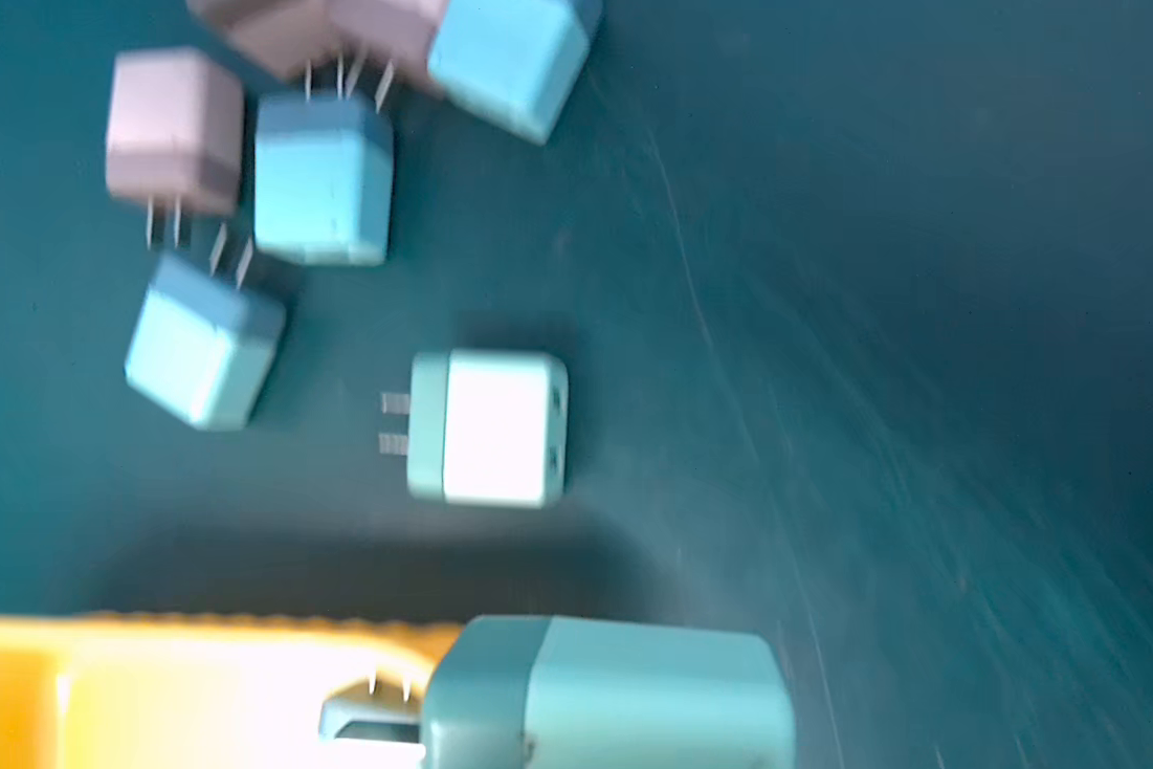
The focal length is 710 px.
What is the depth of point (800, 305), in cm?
21.7
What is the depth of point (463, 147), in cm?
24.7
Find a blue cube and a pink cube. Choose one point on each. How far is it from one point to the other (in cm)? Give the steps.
Blue cube: pixel (515, 34), depth ≈ 21.4 cm
Pink cube: pixel (180, 99), depth ≈ 24.6 cm
Difference across the image ≈ 12.0 cm
Depth difference = 24.6 - 21.4 = 3.2 cm
Total distance = √(difference across the image² + depth difference²) = √(12.0² + 3.2²) = 12.4 cm
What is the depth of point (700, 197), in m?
0.225
